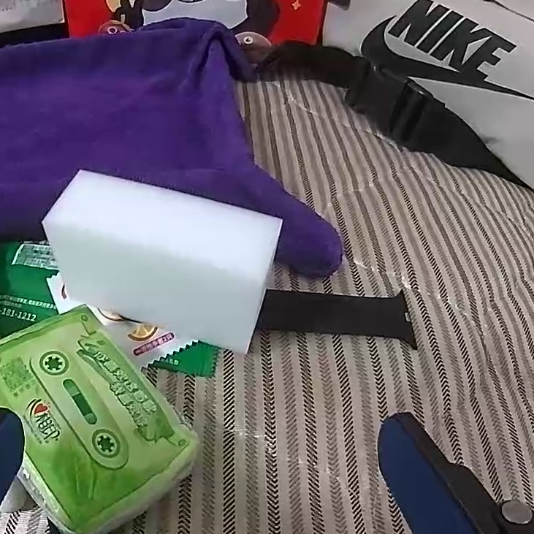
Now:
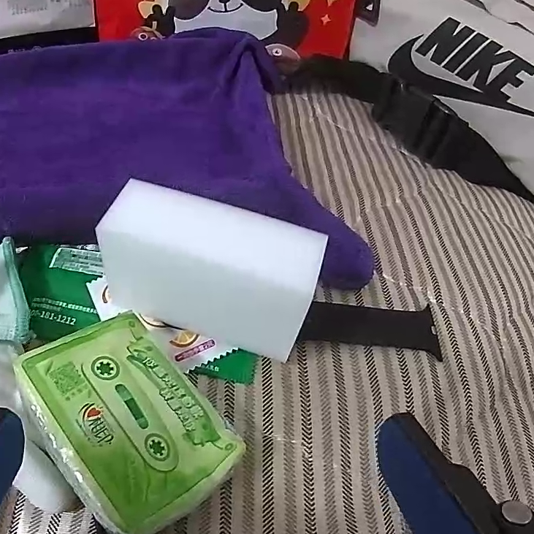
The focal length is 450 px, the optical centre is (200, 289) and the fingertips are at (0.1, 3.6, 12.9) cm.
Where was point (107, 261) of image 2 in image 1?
[57, 255]
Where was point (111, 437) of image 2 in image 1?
[57, 434]
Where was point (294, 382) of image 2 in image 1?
[257, 374]
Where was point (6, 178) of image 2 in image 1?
out of view
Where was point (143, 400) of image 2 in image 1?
[92, 395]
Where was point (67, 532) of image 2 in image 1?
[25, 531]
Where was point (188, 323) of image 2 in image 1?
[145, 316]
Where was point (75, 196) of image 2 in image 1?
[36, 193]
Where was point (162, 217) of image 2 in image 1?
[111, 208]
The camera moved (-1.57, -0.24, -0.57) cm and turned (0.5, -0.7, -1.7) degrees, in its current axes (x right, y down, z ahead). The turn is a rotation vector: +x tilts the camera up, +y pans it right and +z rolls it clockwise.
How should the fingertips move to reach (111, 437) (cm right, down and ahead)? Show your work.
Match in image 1: (57, 434)
Lens distortion: too large to triangulate
Depth by eye ≈ 13.5 cm
Right of the camera ≈ -2.8 cm
Down from the camera ≈ 4.7 cm
Offset = (right, down, depth) - fingertips = (-2.8, 4.7, 13.5) - (0.1, 3.6, 12.9) = (-2.9, 1.1, 0.6) cm
Between the fingers? maybe
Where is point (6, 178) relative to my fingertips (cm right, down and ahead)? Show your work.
Match in image 1: out of view, so can't triangulate
Depth by eye ≈ 27.2 cm
Right of the camera ≈ -12.8 cm
Down from the camera ≈ -7.3 cm
Offset = (right, down, depth) - fingertips = (-12.8, -7.3, 27.2) - (0.1, 3.6, 12.9) = (-12.9, -10.9, 14.3) cm
Between the fingers? no
